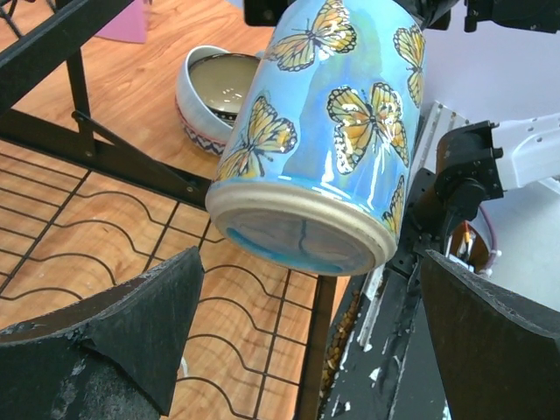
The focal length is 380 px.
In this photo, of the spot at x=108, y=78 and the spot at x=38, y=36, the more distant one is the spot at x=108, y=78.
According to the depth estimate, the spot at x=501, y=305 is 87 mm from the camera.
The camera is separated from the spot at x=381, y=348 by 386 mm.
